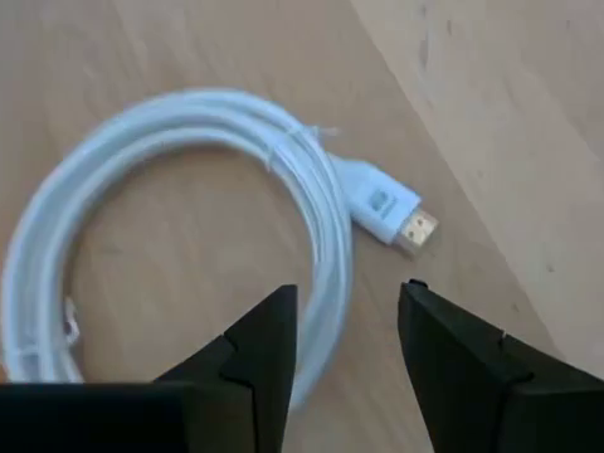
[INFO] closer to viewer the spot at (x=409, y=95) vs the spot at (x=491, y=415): The spot at (x=491, y=415)
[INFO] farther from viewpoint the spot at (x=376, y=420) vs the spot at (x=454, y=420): The spot at (x=376, y=420)
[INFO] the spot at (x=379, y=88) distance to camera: 161mm
